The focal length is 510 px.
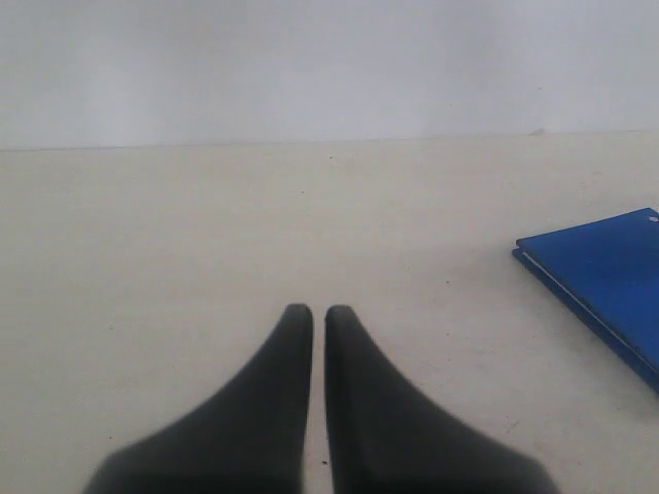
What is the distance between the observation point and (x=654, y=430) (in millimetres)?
307

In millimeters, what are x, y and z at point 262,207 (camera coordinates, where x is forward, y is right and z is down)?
(547, -71, -18)

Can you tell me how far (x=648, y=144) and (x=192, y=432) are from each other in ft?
2.506

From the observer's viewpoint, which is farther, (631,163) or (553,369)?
(631,163)

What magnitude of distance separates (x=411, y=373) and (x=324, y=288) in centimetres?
11.0

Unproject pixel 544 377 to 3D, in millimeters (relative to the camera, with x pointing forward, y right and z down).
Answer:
(344, 146, 103)

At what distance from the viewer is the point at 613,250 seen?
17.46 inches

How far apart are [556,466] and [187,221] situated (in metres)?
0.386

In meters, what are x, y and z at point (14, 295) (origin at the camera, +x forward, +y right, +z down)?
(0.425, -0.259, 0.060)

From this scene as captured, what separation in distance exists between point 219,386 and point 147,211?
0.264 meters

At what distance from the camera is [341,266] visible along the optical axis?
454 millimetres

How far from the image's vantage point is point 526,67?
25.86 inches

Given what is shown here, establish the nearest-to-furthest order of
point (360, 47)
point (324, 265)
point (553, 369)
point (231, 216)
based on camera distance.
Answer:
point (553, 369)
point (324, 265)
point (231, 216)
point (360, 47)

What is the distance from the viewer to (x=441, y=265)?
0.454m

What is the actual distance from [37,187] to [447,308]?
1.579 feet

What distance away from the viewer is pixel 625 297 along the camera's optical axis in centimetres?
38.9

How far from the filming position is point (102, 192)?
0.579 m

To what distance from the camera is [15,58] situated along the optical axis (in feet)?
1.964

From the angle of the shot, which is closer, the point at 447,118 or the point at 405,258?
the point at 405,258

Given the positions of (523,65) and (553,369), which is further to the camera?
(523,65)

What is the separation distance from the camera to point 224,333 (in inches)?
15.08

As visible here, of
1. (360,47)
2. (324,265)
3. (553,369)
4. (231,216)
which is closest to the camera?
(553,369)

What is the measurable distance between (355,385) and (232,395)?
0.75 inches
